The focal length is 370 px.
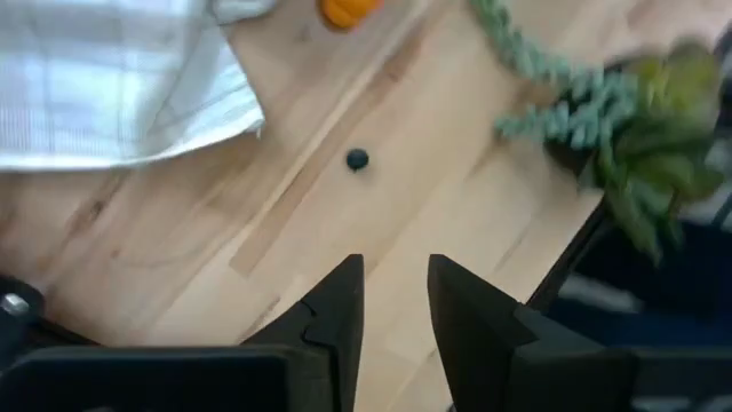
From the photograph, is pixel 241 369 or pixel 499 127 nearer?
pixel 241 369

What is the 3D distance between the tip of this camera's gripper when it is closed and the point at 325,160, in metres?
0.156

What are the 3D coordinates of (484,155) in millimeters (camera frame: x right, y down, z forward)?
(90, -42, 286)

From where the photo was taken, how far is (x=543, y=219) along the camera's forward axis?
315mm

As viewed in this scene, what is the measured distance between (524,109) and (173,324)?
29.9cm

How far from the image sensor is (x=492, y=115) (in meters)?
0.281

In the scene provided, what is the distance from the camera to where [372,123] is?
0.255 m

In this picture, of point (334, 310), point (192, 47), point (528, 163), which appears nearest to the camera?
point (334, 310)

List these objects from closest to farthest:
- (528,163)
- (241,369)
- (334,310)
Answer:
(241,369) → (334,310) → (528,163)

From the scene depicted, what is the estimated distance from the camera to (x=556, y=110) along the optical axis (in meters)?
0.243

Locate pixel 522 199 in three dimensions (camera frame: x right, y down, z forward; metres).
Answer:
(0.127, -0.008, 0.305)

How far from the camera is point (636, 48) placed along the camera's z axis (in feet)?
1.019

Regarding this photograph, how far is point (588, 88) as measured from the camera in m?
0.239

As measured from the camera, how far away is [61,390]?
0.117ft

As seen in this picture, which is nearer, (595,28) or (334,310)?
(334,310)

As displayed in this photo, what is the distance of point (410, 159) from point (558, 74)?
0.376 ft

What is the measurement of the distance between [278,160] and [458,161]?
0.435ft

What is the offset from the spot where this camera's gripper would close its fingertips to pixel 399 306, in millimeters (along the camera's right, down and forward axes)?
(15, 58, 188)

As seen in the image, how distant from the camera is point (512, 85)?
0.282 meters

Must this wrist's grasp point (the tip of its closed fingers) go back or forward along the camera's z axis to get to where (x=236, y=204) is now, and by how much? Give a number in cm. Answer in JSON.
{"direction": "forward", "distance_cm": 12.9}

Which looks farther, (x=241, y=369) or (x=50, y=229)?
(x=50, y=229)

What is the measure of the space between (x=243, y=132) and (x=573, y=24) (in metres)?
0.264

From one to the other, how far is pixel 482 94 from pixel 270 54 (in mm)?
153

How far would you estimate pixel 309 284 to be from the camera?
0.877 feet

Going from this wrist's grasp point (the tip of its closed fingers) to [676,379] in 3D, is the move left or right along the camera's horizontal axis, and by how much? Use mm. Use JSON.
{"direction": "right", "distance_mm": 20}

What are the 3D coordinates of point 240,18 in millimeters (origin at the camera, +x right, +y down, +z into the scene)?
(-73, -110, 212)
